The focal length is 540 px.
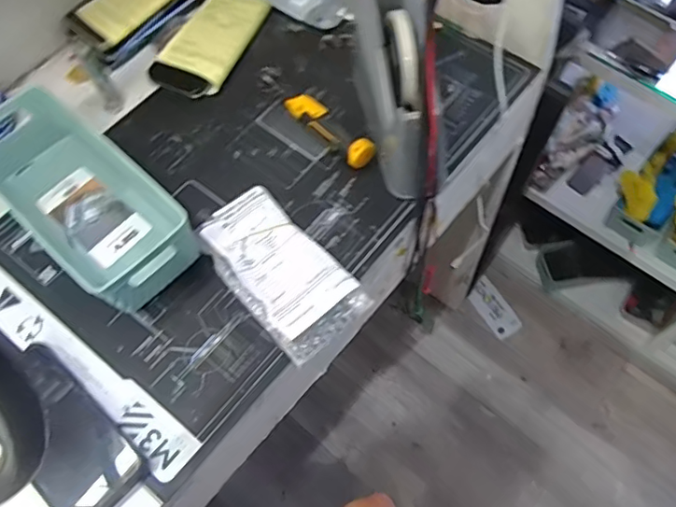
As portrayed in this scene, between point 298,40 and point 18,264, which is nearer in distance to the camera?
point 18,264

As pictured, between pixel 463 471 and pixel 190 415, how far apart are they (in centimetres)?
82.7

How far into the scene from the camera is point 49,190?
1.961ft

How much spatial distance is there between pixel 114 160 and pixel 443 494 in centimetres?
92.5

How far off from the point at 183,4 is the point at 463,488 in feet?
3.342

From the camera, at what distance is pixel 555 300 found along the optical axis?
129.9 cm

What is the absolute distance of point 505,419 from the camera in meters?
1.140

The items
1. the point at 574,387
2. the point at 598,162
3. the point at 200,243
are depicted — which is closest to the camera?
the point at 200,243

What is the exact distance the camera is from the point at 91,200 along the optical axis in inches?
22.86

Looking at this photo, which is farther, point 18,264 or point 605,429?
point 605,429

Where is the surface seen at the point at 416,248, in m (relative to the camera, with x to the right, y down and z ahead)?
(0.091, -0.005, 0.613)

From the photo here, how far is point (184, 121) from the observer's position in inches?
24.45

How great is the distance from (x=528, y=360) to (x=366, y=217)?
2.772 feet

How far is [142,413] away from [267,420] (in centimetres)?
12.6

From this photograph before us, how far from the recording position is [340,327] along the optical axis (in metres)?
0.483

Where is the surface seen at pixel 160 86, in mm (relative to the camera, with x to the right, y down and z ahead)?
(-204, -192, 649)

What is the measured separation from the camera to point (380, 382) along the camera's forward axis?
4.007 feet

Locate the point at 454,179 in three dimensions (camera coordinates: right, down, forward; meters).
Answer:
(0.127, -0.080, 0.589)

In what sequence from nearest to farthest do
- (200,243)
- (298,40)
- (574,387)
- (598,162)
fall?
1. (200,243)
2. (298,40)
3. (598,162)
4. (574,387)

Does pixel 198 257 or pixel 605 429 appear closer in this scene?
pixel 198 257

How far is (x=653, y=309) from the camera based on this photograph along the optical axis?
118.5 cm

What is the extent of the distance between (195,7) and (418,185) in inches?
15.09

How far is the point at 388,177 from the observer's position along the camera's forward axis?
0.560 meters
